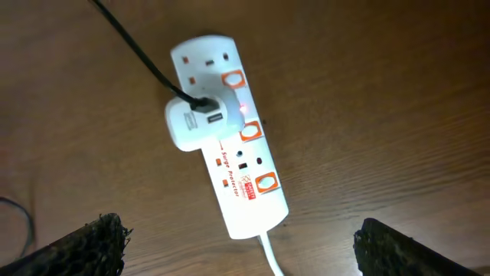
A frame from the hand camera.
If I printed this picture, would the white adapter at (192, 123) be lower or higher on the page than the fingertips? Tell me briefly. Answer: In the picture, the white adapter at (192, 123) appears higher than the fingertips.
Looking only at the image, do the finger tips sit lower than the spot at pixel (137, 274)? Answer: No.
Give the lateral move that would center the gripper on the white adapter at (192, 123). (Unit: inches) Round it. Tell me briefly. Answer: 2 inches to the left or so.
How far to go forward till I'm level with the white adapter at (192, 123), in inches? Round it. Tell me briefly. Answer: 5 inches ahead.
